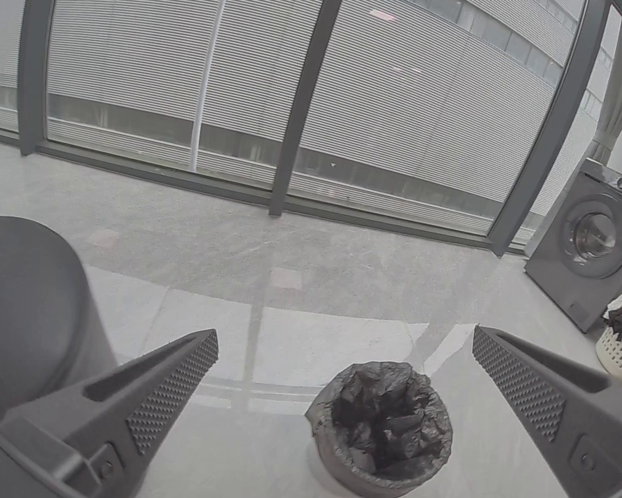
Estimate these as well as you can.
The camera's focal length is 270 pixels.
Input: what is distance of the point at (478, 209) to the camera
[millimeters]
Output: About 1552mm.
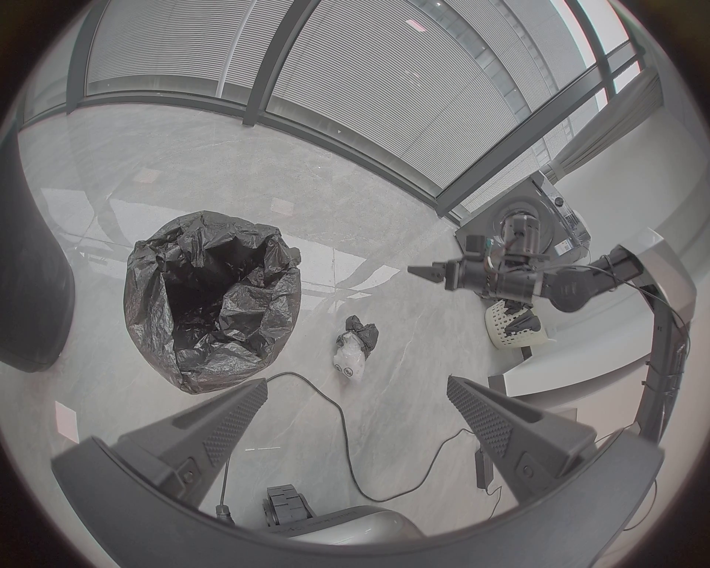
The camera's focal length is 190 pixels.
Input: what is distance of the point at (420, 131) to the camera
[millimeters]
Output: About 976mm.
